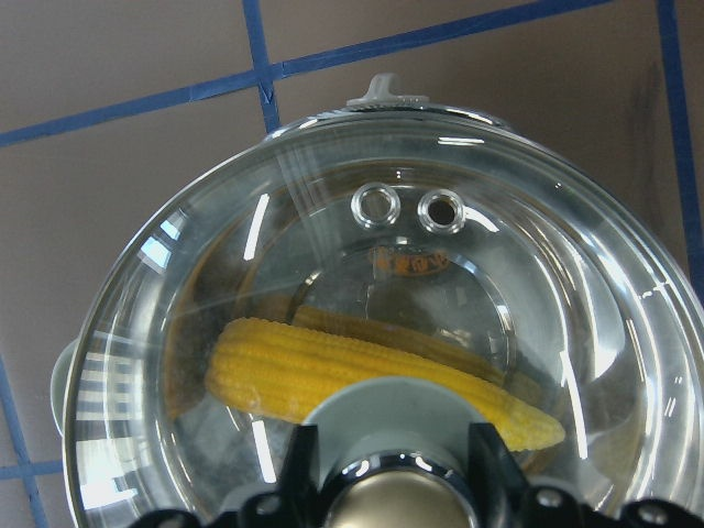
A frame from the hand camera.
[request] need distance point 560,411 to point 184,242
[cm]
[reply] About 19.6 cm apart.
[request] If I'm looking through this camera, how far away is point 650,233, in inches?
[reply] 6.9 in from the camera.
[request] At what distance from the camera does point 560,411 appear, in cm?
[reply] Roughly 25.3 cm from the viewpoint.
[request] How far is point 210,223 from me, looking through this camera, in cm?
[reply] Its depth is about 20.7 cm.
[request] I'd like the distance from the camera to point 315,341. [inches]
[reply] It's about 10.0 in away.
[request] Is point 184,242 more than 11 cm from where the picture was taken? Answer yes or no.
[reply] Yes
